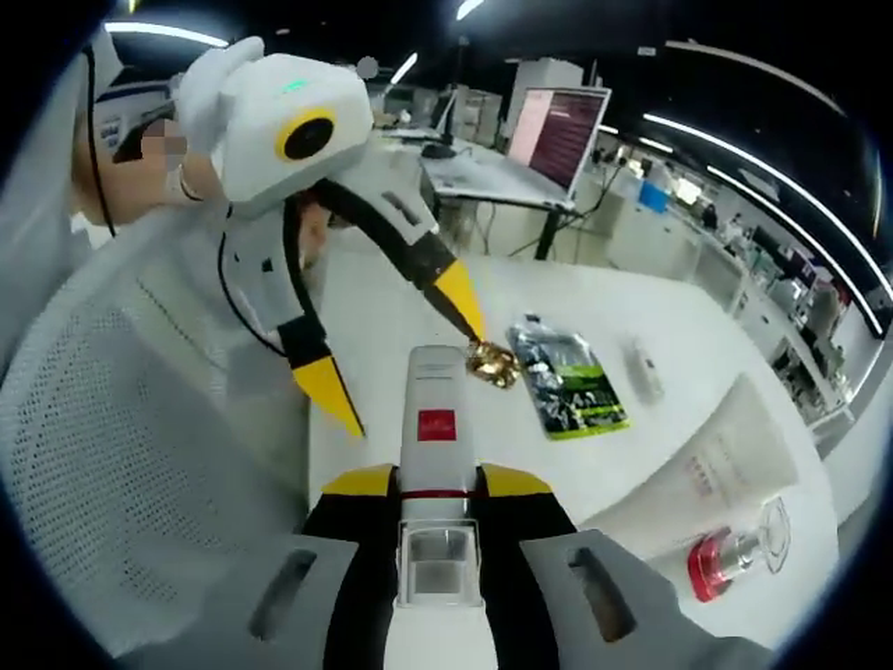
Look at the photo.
> Any idea how wide the small gold wrapper is?
6.3 cm
> I'm wondering how far the small gold wrapper located at (491, 362) is from the red label located at (436, 422).
21.9 cm
